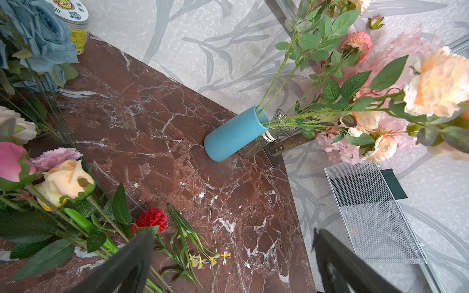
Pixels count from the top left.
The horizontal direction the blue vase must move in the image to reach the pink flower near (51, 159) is left.
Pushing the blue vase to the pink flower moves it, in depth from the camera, closer
